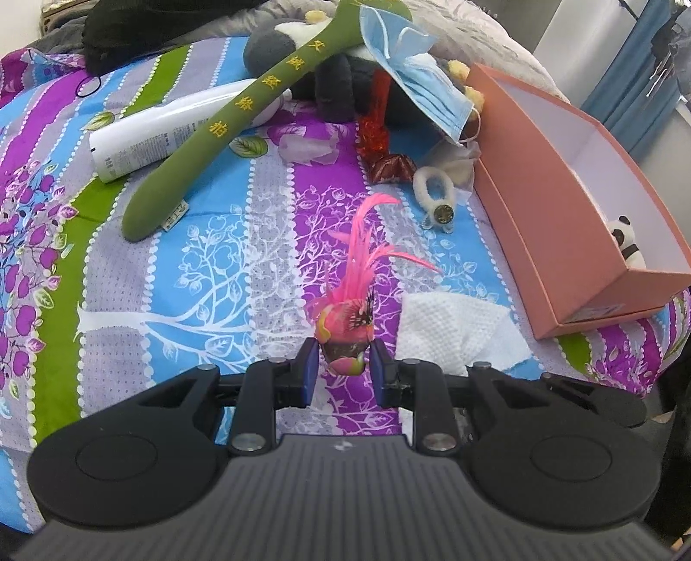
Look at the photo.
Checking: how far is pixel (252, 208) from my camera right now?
It's 0.273m away.
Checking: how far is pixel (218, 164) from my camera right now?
It's 0.291m away.
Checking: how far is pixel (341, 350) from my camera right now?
It's 0.147m away.
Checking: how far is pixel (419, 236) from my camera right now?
It's 0.293m away.
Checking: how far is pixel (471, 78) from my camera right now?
It's 0.354m away.
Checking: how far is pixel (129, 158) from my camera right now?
It's 0.251m away.
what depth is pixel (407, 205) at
Depth: 0.324m.
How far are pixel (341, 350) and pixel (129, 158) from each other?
0.277m or so.
